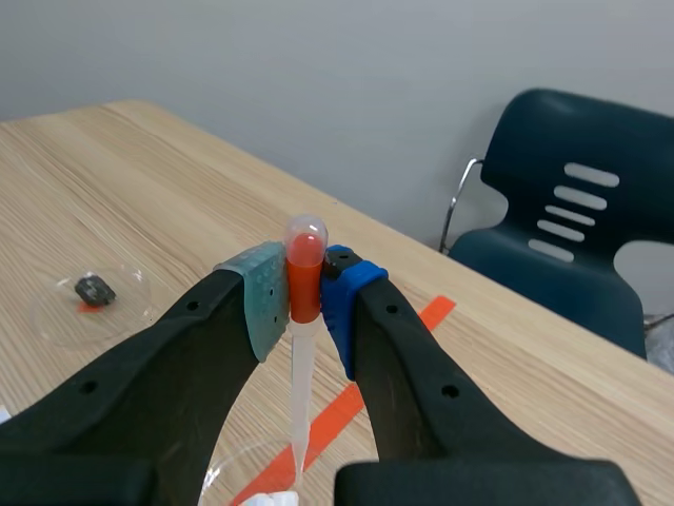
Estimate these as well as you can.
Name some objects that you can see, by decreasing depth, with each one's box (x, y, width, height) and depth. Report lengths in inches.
dark blue chair: [449, 90, 225, 267]; 34.8 in
black stone: [75, 274, 41, 33]; 13.5 in
clear petri dish: [32, 265, 120, 82]; 13.4 in
clear petri dish: [199, 440, 145, 66]; 10.4 in
orange tape strip: [231, 296, 224, 209]; 10.3 in

